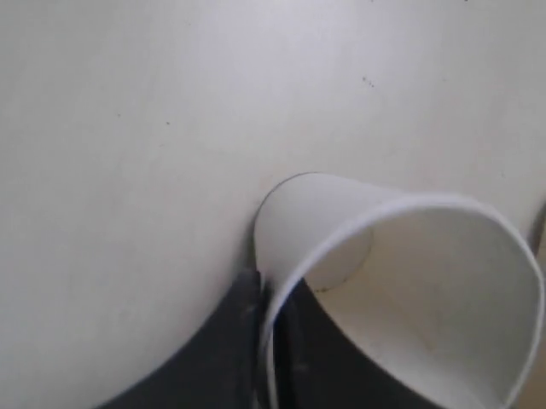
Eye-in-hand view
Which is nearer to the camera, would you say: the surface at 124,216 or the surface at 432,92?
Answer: The surface at 124,216.
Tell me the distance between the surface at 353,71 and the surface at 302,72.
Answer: 2.6 centimetres.
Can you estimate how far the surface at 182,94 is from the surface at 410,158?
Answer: 11.2 centimetres.
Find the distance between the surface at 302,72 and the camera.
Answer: 19.8 centimetres.
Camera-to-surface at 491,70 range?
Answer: 22.0 centimetres.
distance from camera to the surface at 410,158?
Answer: 20.6 centimetres.
